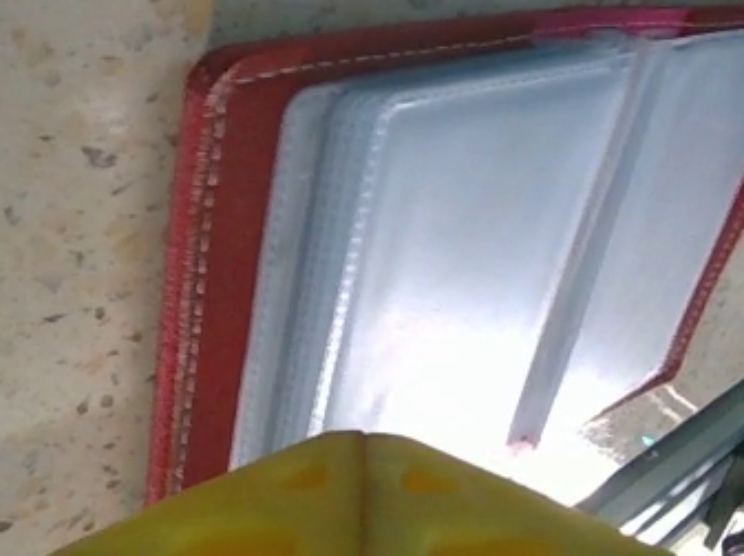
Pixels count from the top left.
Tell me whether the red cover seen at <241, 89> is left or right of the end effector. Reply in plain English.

That's left.

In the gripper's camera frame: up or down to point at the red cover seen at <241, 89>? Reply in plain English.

Shift up, then it points at the red cover seen at <241, 89>.

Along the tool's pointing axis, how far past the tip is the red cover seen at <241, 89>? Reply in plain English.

The red cover seen at <241, 89> is 0.6 inches ahead.

